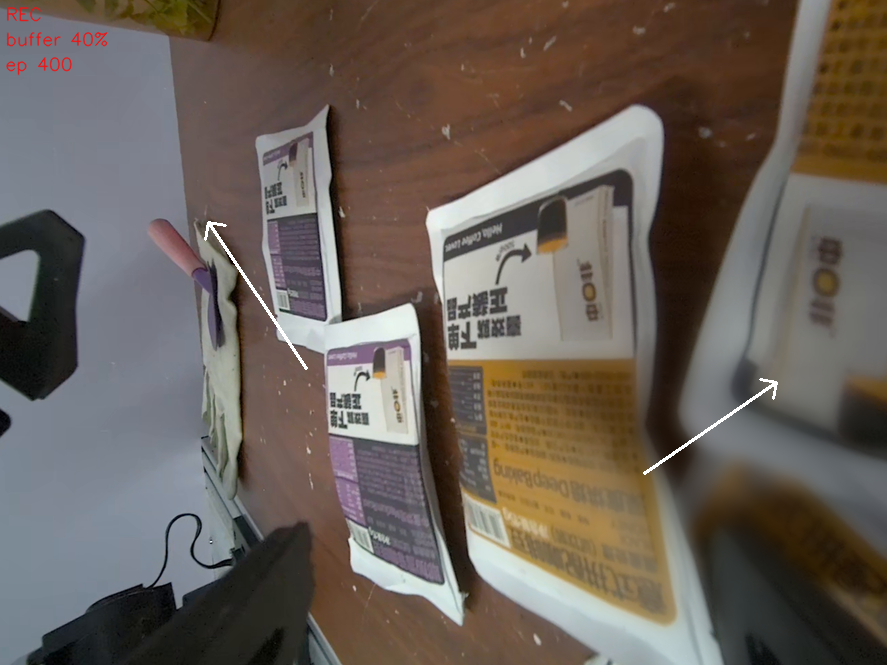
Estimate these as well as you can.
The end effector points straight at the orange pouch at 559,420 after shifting 0.7 in right and 0.4 in up.
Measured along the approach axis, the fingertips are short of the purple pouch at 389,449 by 3.4 in.
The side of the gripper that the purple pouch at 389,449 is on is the left.
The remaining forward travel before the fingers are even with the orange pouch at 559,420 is 1.1 in.
